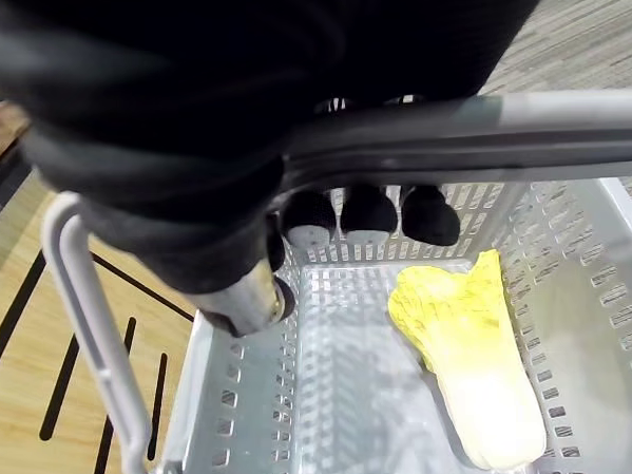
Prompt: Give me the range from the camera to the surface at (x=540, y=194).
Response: 25.5 cm

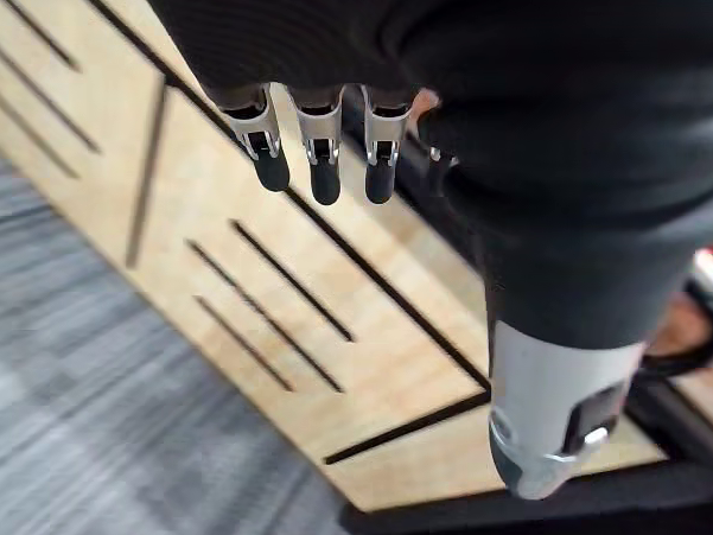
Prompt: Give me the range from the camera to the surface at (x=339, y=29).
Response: 6.3 cm

